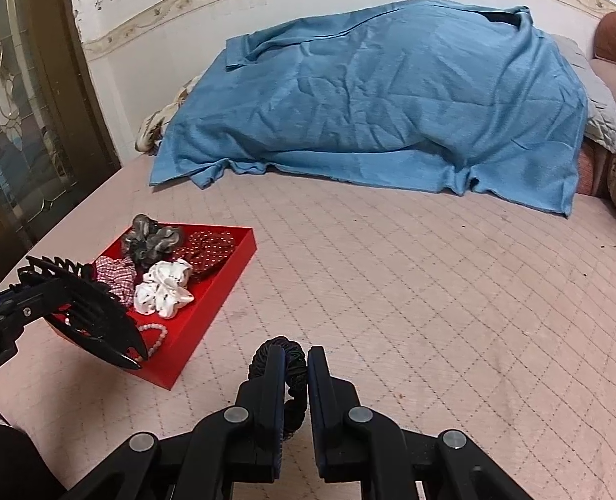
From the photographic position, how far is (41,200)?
0.82 m

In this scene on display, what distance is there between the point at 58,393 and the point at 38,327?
16.2cm

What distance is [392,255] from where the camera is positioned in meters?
0.39

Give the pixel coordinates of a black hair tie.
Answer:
[296,369]

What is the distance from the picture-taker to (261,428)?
0.07 metres

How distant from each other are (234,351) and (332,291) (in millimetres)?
132

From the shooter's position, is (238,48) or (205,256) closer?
(205,256)

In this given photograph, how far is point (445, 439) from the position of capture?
0.06 m

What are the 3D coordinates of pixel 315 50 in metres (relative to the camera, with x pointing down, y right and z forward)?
(-0.503, 0.026, 0.650)

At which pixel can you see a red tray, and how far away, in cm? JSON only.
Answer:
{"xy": [217, 300], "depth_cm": 33.8}

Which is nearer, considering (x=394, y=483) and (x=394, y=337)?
(x=394, y=483)

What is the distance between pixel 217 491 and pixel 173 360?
0.25m

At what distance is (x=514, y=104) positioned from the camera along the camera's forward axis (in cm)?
43.6

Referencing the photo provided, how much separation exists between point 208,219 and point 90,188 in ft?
3.10

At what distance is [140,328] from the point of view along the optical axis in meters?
0.31

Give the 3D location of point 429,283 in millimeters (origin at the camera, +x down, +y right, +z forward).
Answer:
(38, 146, 343)

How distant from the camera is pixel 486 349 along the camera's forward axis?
26.0 cm

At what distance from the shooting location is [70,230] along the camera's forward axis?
1.925 ft

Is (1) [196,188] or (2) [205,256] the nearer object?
(2) [205,256]
